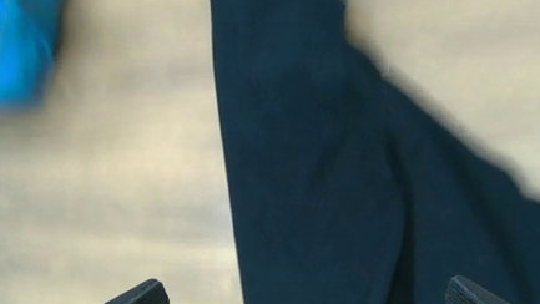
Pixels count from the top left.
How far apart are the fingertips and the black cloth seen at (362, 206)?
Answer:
Close to 244 mm.
